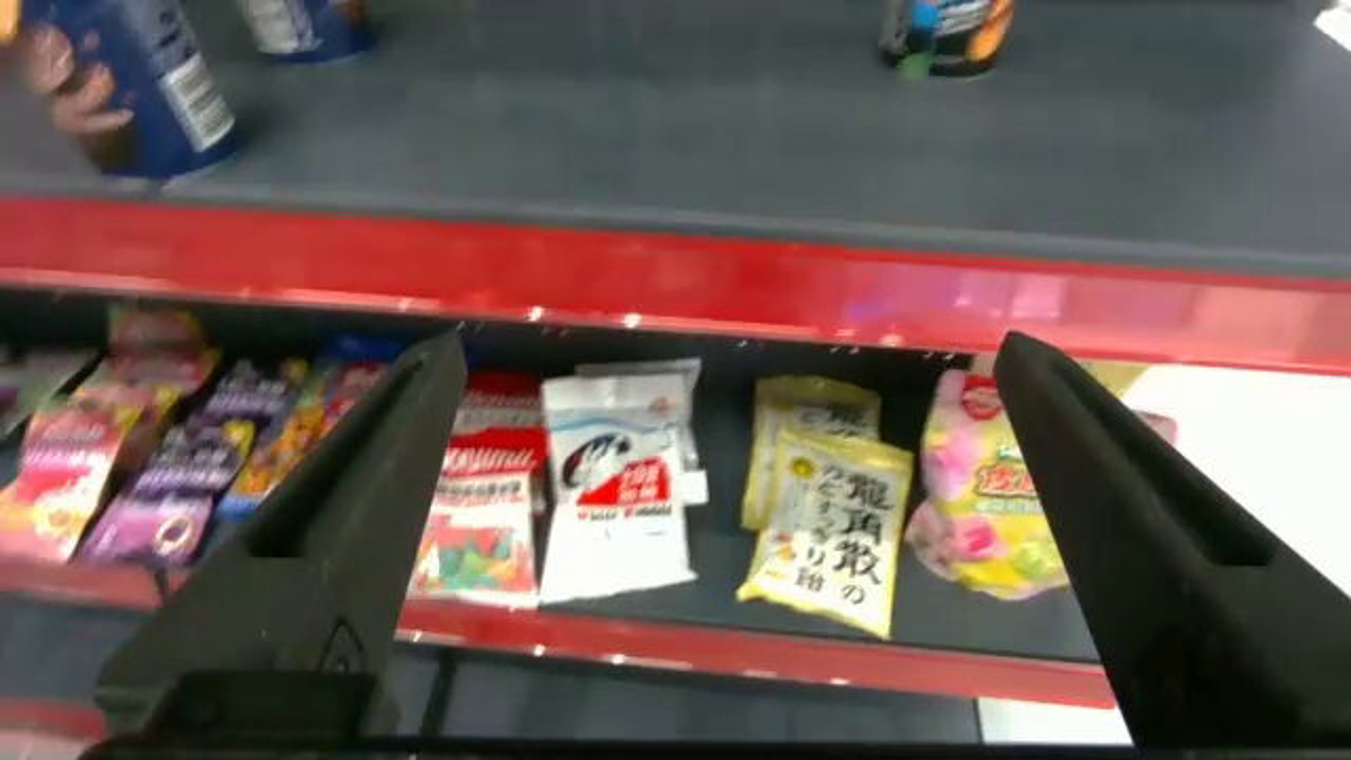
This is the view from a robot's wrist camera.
Q1. For the pale snack bag at pixel 828,547 and the can at pixel 110,55, whose distance to the camera is larger?
A1. The pale snack bag.

Q2. How much is the width of the pale snack bag at pixel 828,547 (mm)?
A2. 118 mm.

